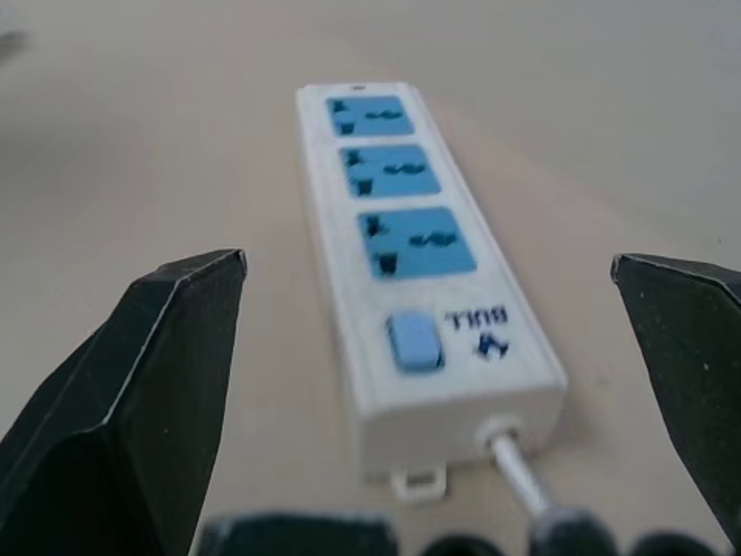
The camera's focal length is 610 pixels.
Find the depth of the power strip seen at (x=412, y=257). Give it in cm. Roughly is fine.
about 19 cm

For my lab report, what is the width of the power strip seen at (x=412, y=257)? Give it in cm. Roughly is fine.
about 6 cm

